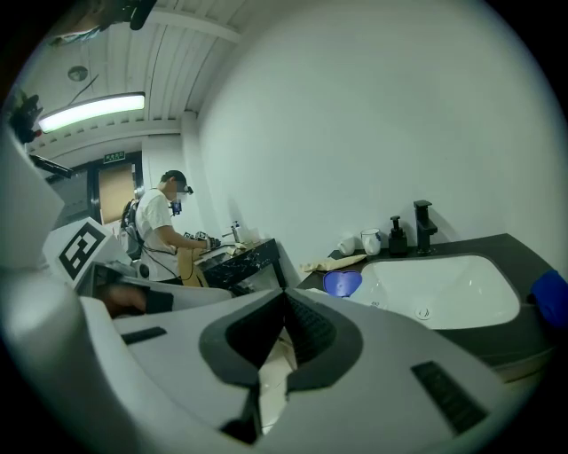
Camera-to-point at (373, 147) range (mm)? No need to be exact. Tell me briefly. The point at (373, 147) sits about 418 millimetres away.
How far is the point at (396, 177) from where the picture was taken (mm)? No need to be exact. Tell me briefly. Around 394 millimetres.
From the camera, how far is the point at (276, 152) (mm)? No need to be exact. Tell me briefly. About 734 millimetres.
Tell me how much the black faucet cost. I can't tell the faucet's price from this photo.
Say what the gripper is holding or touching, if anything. It seems to have a whitish, cloth-like item between its jaws, though it's not clear whether it is gripping it.
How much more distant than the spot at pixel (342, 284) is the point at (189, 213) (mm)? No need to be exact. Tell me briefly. Approximately 1168 millimetres.
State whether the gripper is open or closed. Closed or nearly closed at the tips.
